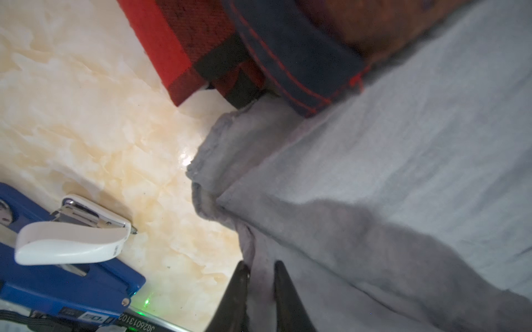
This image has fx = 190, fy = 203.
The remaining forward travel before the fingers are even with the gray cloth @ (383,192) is 4.6 cm.
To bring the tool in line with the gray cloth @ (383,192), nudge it right.
